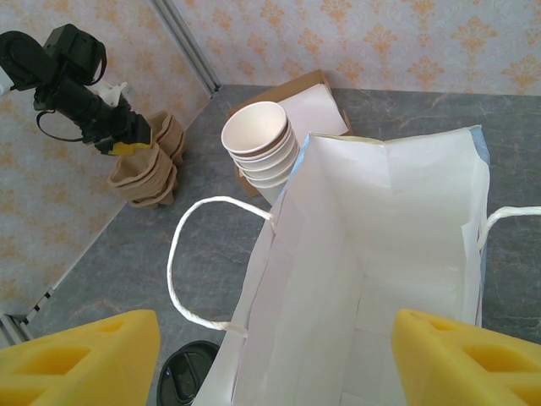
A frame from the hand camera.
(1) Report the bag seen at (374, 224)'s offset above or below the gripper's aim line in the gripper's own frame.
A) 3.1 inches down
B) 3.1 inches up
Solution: A) 3.1 inches down
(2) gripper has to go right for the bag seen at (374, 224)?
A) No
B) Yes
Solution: B) Yes
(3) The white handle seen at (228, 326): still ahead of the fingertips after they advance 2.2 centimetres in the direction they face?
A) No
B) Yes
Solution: B) Yes
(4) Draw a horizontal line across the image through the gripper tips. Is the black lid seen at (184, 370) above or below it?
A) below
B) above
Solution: A) below
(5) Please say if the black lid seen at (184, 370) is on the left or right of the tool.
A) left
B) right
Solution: A) left
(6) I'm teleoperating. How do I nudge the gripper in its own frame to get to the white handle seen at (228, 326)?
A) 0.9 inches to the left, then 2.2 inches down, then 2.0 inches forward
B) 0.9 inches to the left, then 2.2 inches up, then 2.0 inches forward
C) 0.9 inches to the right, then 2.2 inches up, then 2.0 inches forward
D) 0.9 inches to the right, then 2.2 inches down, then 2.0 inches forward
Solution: A) 0.9 inches to the left, then 2.2 inches down, then 2.0 inches forward
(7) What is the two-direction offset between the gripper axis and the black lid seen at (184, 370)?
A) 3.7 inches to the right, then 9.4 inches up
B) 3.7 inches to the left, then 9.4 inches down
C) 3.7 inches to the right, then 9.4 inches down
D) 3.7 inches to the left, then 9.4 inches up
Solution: B) 3.7 inches to the left, then 9.4 inches down
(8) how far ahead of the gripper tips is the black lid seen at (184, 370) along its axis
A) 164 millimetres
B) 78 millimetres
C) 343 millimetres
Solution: A) 164 millimetres
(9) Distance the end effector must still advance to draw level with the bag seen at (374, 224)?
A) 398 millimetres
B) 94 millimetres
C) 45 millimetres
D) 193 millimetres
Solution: D) 193 millimetres
